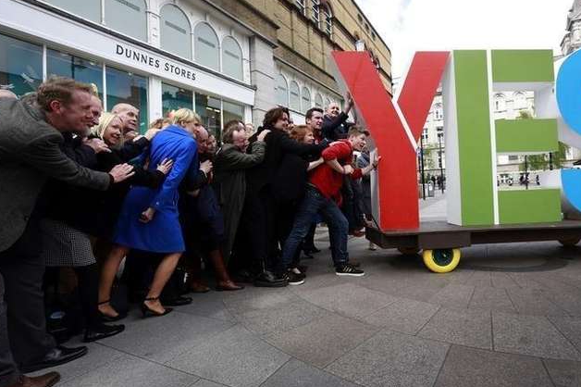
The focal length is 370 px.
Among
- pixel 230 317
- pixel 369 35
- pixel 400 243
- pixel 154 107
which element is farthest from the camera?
pixel 369 35

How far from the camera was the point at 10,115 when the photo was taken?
2.18 metres

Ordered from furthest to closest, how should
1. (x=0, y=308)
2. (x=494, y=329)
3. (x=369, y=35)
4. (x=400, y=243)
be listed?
1. (x=369, y=35)
2. (x=400, y=243)
3. (x=494, y=329)
4. (x=0, y=308)

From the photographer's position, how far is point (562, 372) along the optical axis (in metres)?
2.14

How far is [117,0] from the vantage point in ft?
28.1

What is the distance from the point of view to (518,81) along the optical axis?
4.91 metres

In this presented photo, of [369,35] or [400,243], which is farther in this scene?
[369,35]

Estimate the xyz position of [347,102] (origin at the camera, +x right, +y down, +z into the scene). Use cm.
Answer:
(83, -132, 525)

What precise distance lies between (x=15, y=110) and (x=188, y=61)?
8543mm

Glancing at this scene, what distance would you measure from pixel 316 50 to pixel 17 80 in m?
13.5

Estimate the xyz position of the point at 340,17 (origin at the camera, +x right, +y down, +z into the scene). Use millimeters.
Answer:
(2910, -10109, 20732)

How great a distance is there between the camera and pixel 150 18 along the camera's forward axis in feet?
30.3

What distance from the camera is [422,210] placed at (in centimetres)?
1357

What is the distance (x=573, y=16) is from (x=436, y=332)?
7337 cm

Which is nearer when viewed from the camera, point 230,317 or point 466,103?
point 230,317

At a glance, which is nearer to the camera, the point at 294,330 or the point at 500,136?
the point at 294,330

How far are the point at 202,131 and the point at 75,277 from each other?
5.81 feet

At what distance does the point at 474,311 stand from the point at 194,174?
2880mm

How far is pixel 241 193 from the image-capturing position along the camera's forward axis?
4.37m

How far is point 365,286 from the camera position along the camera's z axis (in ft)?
13.5

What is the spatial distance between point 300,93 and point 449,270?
43.2 feet

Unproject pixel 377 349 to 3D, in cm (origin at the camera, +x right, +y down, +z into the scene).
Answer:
(62, 109, 257)

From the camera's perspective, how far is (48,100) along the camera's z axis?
95.9 inches
